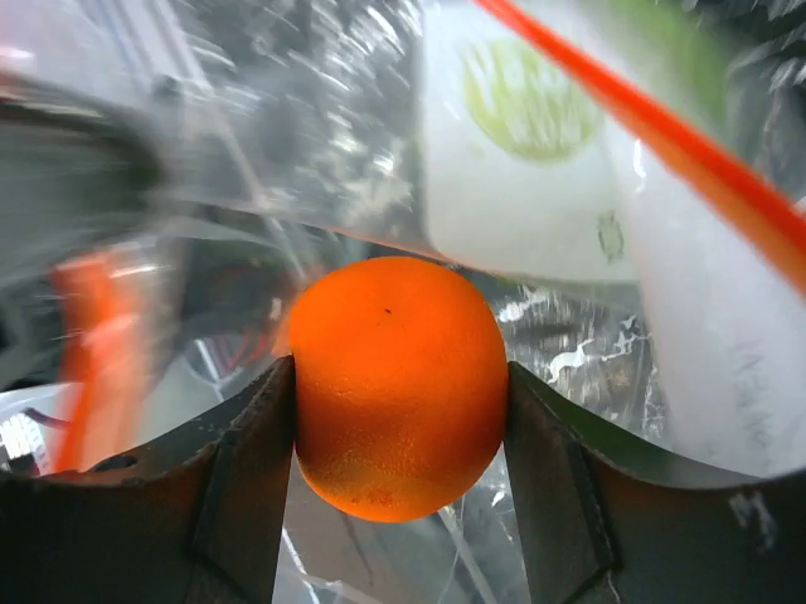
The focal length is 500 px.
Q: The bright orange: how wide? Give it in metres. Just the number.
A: 0.06
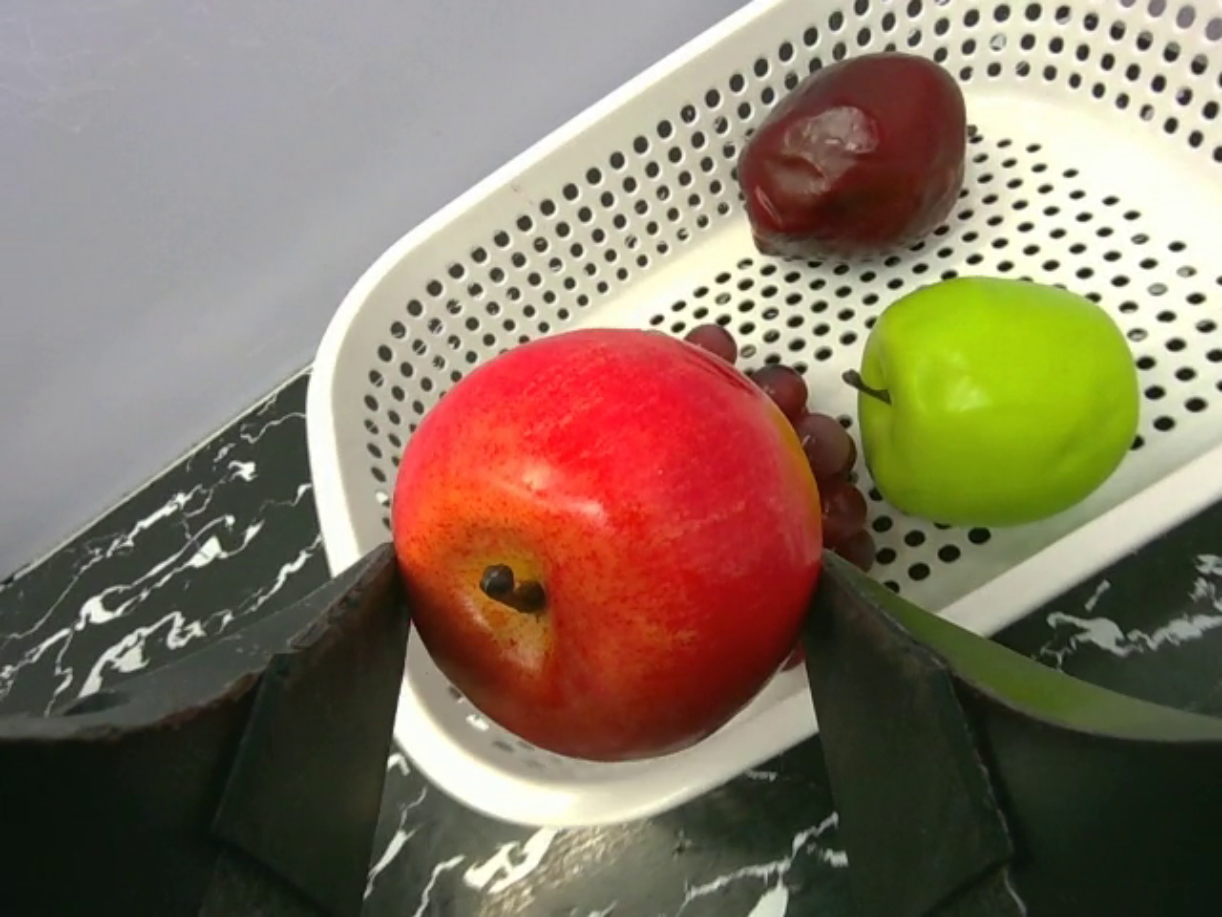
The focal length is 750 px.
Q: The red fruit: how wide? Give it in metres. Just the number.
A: 0.07
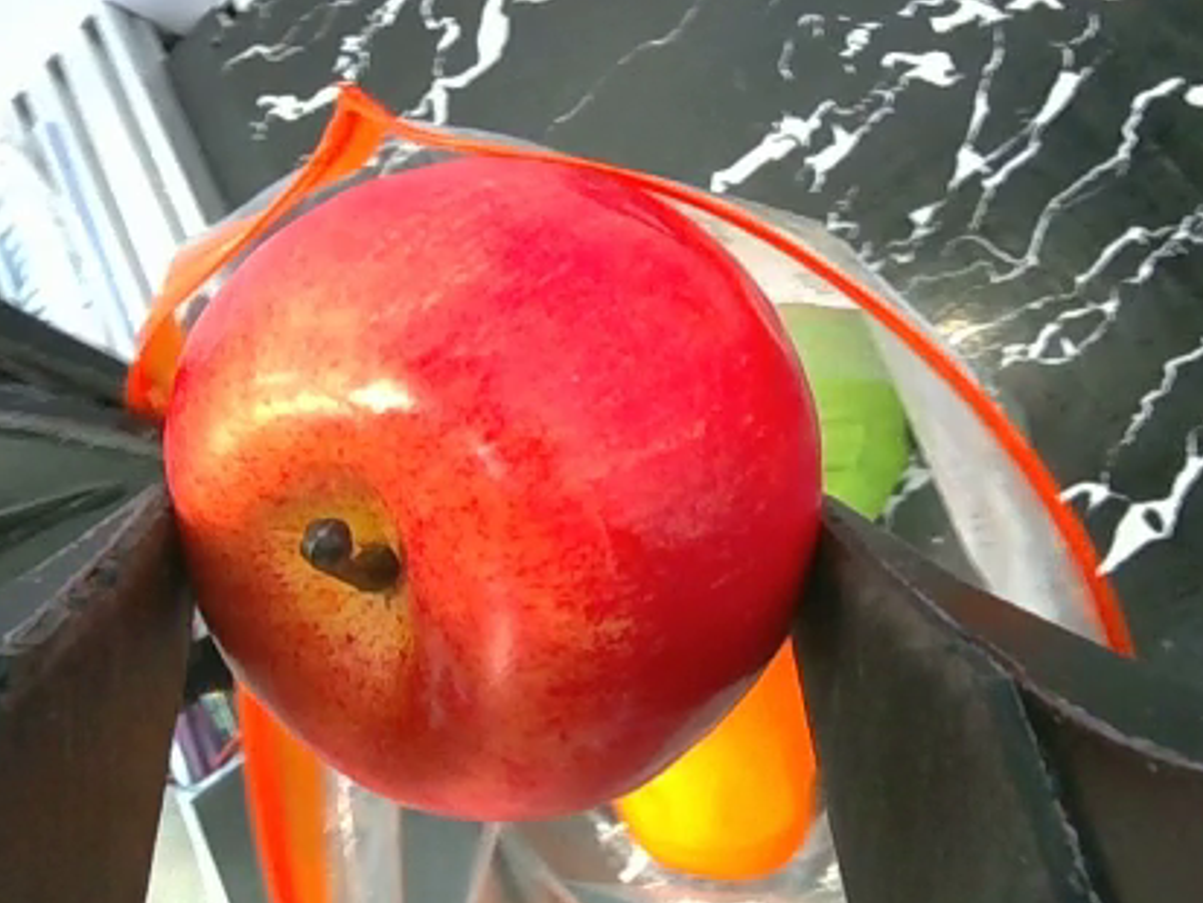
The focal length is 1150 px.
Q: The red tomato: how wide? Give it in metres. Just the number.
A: 0.07
